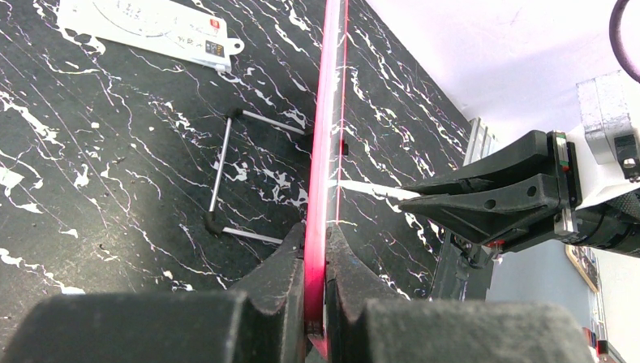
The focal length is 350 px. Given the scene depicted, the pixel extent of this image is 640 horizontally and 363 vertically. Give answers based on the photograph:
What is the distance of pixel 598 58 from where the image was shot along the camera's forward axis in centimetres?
65.9

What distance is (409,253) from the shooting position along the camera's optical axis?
0.512 meters

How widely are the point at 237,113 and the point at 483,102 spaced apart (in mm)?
614

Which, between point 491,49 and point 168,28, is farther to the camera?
point 491,49

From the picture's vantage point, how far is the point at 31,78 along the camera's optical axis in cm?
30.8

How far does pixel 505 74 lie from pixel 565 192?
23.86 inches

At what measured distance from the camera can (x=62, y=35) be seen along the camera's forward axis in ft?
1.106

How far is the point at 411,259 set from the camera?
0.511m

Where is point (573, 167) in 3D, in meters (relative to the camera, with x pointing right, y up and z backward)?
(0.175, 0.009, -0.239)

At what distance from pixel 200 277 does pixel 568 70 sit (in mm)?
772

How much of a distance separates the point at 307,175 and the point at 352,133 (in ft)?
0.404

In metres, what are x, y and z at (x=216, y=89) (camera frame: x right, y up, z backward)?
(-0.124, 0.109, -0.419)

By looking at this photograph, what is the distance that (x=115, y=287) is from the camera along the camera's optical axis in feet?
0.935

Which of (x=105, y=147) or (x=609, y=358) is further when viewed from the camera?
(x=609, y=358)

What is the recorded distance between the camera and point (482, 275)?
0.604 m

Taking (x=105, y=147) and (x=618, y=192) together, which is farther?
(x=105, y=147)

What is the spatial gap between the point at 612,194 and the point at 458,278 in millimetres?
377

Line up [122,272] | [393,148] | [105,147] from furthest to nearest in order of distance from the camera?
[393,148], [105,147], [122,272]

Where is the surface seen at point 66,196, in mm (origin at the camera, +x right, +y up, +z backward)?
(-212, -13, -289)

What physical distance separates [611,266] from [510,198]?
98.8cm

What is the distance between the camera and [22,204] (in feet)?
0.888

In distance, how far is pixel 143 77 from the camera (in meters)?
0.370

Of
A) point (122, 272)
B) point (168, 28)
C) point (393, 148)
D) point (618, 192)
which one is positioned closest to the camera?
point (618, 192)
